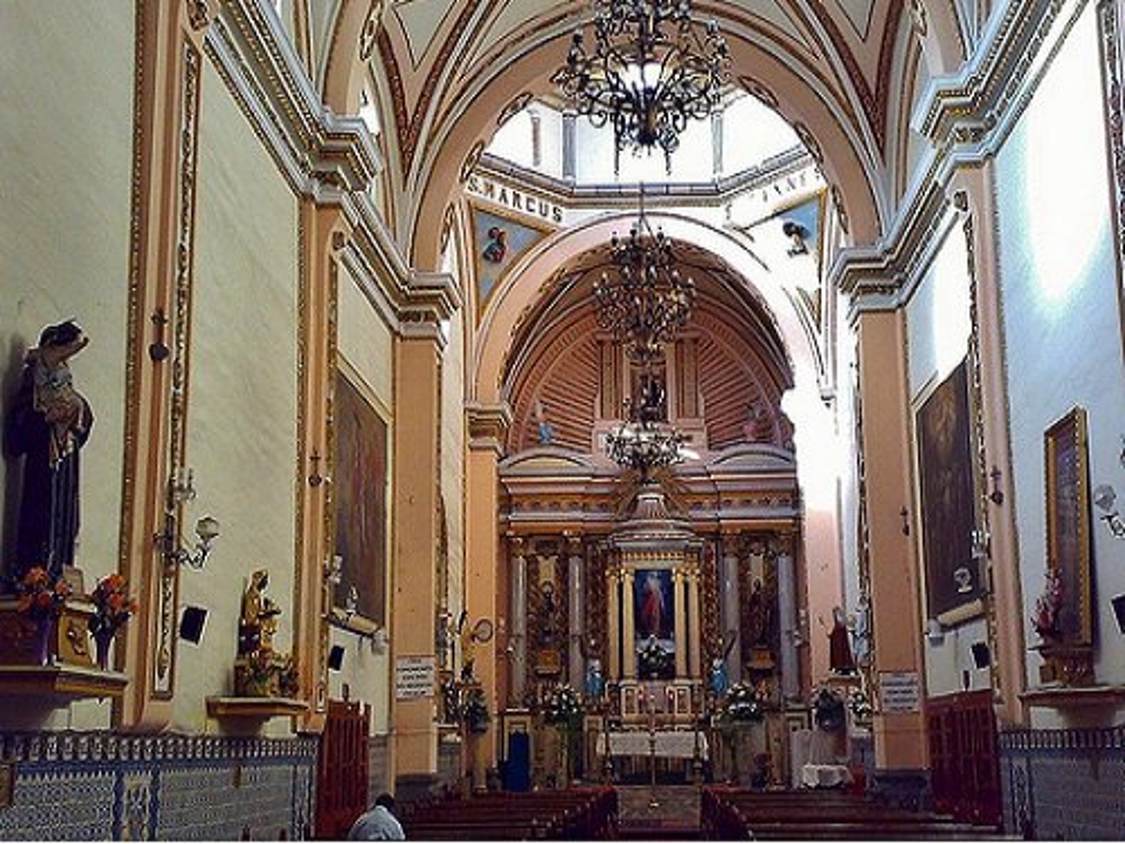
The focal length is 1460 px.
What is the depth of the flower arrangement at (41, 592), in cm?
557.4
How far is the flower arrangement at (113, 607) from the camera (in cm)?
617.6
